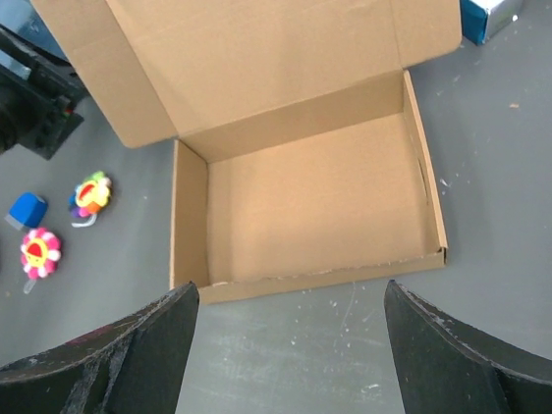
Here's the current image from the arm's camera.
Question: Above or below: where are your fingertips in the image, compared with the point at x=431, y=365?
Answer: In the image, the fingertips are above the point at x=431, y=365.

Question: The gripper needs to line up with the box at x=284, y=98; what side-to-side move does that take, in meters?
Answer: It's 0.012m left.

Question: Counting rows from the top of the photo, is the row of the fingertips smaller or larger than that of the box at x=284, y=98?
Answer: The row number is larger for the fingertips.

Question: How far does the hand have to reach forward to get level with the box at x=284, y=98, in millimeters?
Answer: 286mm along the approach axis.

